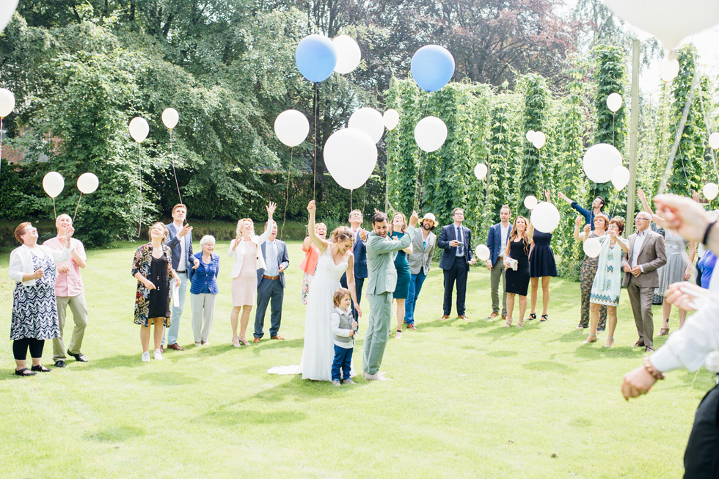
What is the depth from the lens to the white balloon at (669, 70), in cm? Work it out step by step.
Edges: (667, 58), (667, 82)
Actual size across the view ≈ 25.9 cm
Apparent size = 82 − 58 = 24 px
Focal length ≈ 580 px
Depth = focal length × actual size / apparent size = 580 × 25.9 / 24 = 625.9 cm
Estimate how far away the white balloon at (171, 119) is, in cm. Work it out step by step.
Edges: (170, 107), (170, 129)
Actual size across the view ≈ 32.5 cm
Apparent size = 129 − 107 = 22 px
Depth = focal length × actual size / apparent size = 580 × 32.5 / 22 = 856.8 cm
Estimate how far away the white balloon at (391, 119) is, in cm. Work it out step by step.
Edges: (391, 108), (391, 130)
Actual size across the view ≈ 31.0 cm
Apparent size = 130 − 108 = 22 px
Depth = focal length × actual size / apparent size = 580 × 31.0 / 22 = 817.3 cm
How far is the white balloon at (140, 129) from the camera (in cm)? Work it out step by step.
Edges: (138, 116), (139, 143)
Actual size across the view ≈ 38.3 cm
Apparent size = √((139 − 138)² + (143 − 116)²) = 27 px
Depth = focal length × actual size / apparent size = 580 × 38.3 / 27 = 822.7 cm
